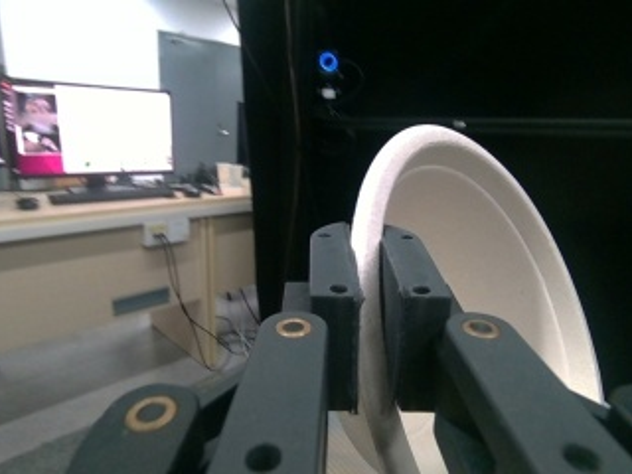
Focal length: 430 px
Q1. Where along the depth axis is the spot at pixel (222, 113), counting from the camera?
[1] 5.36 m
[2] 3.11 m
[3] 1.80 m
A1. [1] 5.36 m

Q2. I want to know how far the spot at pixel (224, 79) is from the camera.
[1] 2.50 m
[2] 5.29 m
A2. [2] 5.29 m

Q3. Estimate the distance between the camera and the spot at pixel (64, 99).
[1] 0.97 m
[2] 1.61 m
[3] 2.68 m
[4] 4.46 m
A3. [2] 1.61 m

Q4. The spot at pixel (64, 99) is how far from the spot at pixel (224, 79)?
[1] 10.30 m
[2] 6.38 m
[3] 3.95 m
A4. [3] 3.95 m

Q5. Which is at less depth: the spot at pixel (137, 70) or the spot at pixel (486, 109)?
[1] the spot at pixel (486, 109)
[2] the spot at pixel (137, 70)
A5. [1] the spot at pixel (486, 109)

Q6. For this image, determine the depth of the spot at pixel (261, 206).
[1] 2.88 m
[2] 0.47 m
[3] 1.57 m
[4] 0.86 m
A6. [3] 1.57 m

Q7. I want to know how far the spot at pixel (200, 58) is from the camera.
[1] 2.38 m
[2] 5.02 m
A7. [2] 5.02 m

